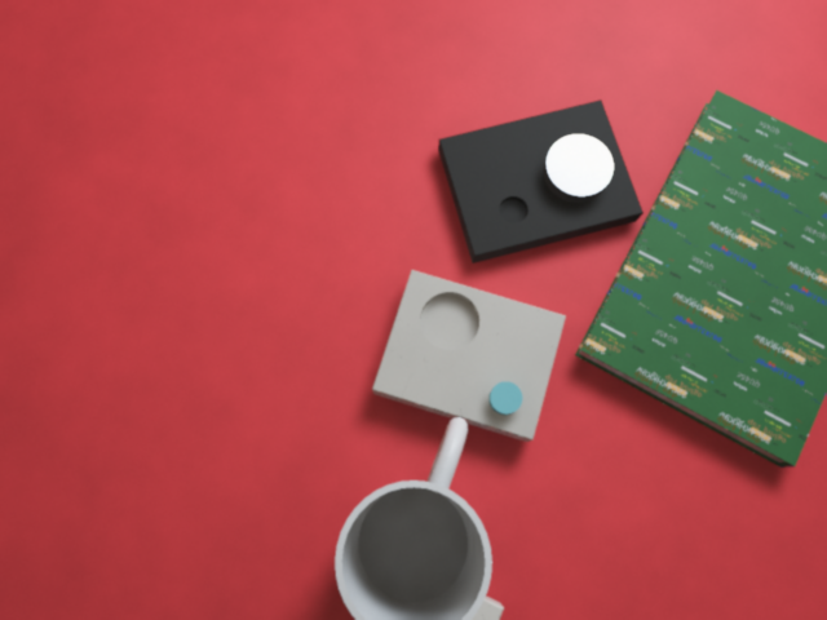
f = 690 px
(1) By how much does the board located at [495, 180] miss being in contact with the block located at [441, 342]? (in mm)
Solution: Roughly 21 mm.
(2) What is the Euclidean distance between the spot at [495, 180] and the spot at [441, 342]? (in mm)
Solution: Roughly 111 mm.
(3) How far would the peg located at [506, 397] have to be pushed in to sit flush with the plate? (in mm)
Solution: Roughly 8 mm.
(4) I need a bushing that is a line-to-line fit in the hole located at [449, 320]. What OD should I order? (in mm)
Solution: Roughly 36 mm.
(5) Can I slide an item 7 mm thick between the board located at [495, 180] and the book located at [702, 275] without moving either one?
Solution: No.
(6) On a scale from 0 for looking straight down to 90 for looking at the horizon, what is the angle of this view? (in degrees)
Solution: Roughly 14°.
